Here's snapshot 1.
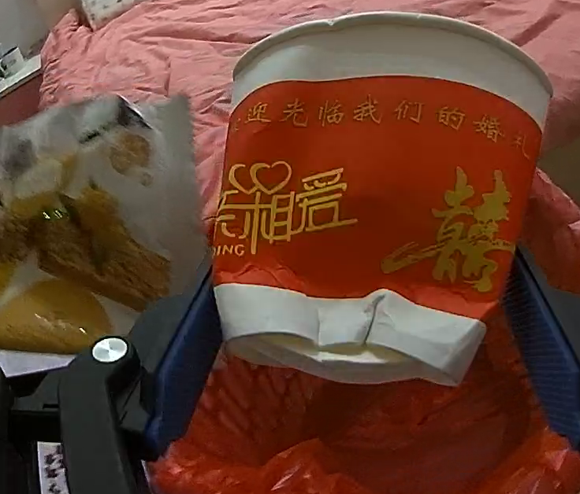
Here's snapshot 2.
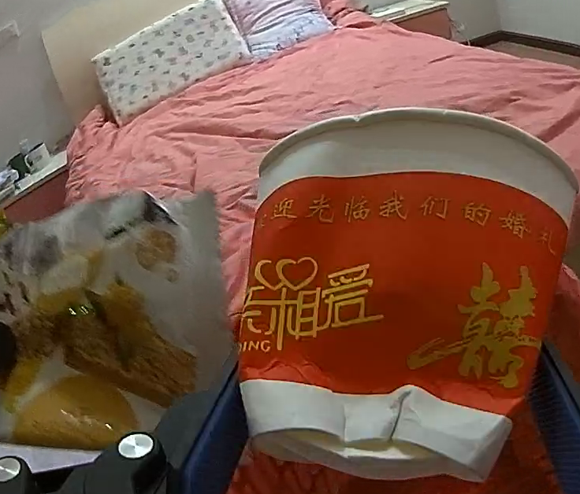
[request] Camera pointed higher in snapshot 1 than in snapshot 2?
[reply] no
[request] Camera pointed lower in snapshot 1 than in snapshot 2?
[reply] yes
